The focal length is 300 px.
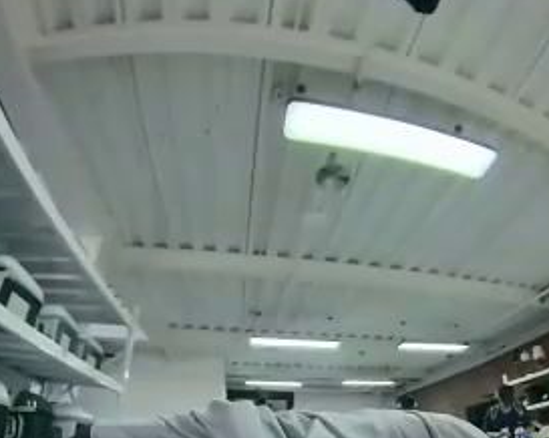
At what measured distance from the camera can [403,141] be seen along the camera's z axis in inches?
61.84

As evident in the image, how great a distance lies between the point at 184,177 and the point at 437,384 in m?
4.672

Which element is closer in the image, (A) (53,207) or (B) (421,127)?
(A) (53,207)

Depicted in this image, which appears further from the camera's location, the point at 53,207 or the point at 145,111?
the point at 145,111

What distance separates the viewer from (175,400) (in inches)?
146.05

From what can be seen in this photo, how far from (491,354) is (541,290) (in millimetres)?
1271

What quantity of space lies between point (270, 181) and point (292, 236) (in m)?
0.643

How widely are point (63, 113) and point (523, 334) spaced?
5.876 m

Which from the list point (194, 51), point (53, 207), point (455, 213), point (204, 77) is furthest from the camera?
point (455, 213)

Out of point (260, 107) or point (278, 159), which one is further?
point (278, 159)

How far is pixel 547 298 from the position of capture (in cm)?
306.4

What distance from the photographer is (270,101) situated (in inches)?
73.86

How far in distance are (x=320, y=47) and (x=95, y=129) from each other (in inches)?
57.54

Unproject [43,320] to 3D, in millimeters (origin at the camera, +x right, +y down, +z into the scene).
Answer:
(-980, 356, 1055)

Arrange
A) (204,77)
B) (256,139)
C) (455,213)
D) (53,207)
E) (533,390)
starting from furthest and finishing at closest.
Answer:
1. (533,390)
2. (455,213)
3. (256,139)
4. (204,77)
5. (53,207)

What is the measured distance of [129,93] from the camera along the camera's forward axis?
179.3 centimetres

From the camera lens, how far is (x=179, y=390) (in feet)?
12.506

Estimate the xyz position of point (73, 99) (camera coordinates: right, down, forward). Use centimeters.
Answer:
(-120.5, -80.8, 175.7)

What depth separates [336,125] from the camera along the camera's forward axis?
154.0 cm

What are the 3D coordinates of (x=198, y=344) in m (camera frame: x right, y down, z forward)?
(-1.080, 1.681, 3.859)

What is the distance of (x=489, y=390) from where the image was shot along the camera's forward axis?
341.4 cm

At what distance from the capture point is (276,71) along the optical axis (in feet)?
5.701

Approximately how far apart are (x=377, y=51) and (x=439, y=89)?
0.362 meters
